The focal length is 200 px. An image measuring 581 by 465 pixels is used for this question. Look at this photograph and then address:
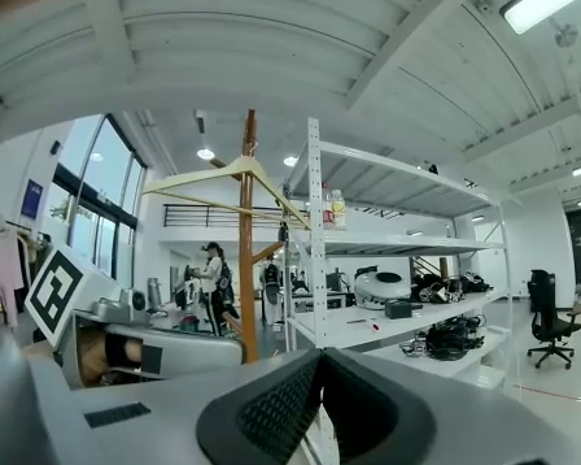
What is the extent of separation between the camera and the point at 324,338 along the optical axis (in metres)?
0.671

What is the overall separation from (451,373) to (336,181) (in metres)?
1.420

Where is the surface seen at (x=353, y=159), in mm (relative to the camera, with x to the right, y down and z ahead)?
(297, -364, 895)

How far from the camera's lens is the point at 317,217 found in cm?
76.5

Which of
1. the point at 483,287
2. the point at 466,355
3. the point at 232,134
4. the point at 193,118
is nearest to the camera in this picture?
the point at 466,355

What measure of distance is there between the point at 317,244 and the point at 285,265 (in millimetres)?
589

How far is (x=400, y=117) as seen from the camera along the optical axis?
177.8 cm

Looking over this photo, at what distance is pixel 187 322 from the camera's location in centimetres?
259.9

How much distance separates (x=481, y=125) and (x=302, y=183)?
7.887 feet

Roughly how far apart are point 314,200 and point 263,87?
1.278 meters

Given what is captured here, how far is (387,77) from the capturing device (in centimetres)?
117.8

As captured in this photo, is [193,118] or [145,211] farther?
[145,211]

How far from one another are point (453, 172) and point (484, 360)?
245.0 cm

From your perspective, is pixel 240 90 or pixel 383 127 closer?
pixel 240 90

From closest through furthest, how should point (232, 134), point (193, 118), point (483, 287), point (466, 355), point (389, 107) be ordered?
point (466, 355), point (483, 287), point (389, 107), point (193, 118), point (232, 134)

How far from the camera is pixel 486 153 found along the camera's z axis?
171.3 cm

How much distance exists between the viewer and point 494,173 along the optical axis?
7.641ft

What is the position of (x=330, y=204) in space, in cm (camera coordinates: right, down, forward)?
(16.4, -11.9, 80.7)

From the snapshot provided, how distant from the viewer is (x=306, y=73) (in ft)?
4.636

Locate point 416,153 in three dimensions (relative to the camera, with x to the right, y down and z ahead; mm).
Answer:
(1472, -980, 1963)

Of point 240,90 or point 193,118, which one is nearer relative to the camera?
point 240,90

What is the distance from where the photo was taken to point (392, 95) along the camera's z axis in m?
1.515

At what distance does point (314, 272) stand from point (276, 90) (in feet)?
5.101
